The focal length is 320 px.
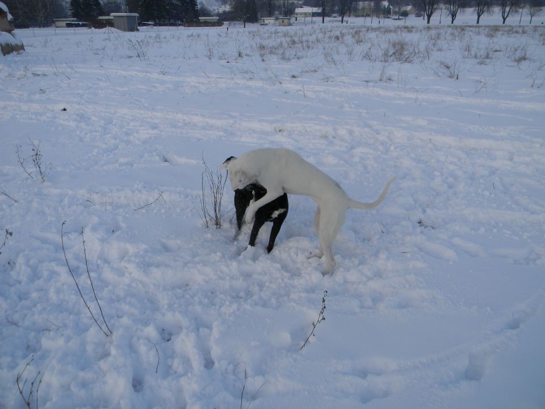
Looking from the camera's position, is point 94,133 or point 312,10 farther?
point 312,10

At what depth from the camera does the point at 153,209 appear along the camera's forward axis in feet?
11.7

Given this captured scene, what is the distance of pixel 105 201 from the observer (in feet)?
11.9

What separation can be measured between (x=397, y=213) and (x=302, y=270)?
1.55 meters

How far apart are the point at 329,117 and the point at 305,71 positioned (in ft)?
14.2

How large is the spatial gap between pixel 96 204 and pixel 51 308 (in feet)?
5.05

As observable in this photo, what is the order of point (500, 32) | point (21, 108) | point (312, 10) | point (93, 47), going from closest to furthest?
point (21, 108) < point (93, 47) < point (500, 32) < point (312, 10)

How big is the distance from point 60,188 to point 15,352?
2.32 m

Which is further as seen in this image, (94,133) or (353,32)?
(353,32)

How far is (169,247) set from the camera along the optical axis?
9.98ft

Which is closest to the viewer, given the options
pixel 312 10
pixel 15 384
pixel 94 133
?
pixel 15 384

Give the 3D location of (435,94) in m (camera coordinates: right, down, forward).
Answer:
(4.01, -2.71, 7.85)

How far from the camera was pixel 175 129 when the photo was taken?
18.9 ft

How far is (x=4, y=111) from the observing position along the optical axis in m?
6.18

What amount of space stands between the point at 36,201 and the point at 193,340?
2.69 meters

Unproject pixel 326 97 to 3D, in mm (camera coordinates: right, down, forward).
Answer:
(1273, -2526, 7566)

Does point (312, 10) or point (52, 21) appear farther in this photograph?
point (312, 10)

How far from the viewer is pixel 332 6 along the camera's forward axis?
70938 mm

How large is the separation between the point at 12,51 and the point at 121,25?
1828cm

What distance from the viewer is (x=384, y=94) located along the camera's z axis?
308 inches

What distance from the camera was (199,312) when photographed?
232 centimetres

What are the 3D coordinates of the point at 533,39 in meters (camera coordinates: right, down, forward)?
(13.39, -8.46, 16.36)

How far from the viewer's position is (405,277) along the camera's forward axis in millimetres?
2775
